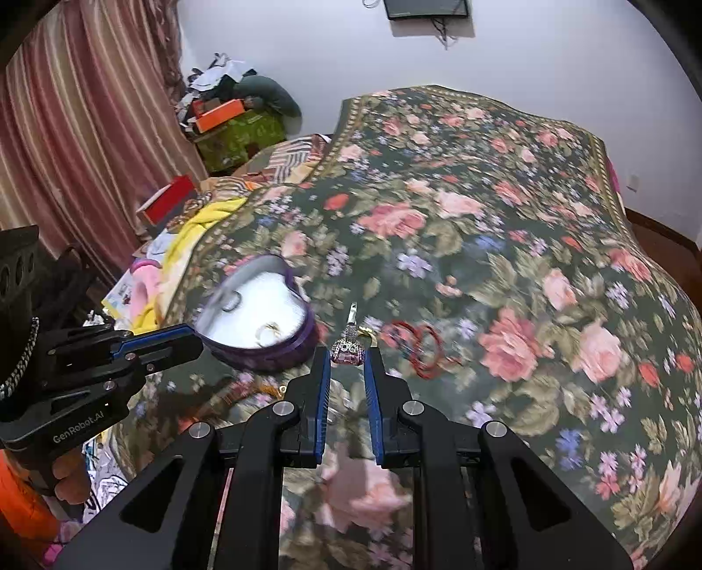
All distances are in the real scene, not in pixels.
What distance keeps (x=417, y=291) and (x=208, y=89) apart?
5.627ft

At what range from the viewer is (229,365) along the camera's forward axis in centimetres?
21.4

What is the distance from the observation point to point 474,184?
0.331 meters

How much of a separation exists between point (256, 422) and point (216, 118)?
1.652 meters

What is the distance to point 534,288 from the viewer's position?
0.179 meters

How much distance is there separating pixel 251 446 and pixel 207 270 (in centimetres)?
28.5

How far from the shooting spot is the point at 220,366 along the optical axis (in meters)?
0.212

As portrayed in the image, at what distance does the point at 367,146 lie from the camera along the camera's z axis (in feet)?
1.746

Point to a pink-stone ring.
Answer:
(349, 349)

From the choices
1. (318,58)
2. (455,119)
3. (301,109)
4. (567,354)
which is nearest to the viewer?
(567,354)

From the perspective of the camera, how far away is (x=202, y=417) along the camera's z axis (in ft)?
0.584

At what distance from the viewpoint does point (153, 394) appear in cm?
20.9

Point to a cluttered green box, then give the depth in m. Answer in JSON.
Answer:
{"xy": [237, 132], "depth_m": 1.283}

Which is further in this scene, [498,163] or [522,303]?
[498,163]

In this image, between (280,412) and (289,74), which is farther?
(289,74)

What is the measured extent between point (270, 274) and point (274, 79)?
1.782 m

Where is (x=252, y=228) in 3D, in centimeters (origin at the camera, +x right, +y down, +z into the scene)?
(-11.4, -7.9, 32.9)

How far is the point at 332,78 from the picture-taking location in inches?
48.51

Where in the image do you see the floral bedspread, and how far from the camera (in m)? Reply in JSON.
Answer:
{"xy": [504, 246], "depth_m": 0.203}

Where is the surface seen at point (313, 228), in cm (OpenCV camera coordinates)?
(-3.1, -6.8, 29.4)
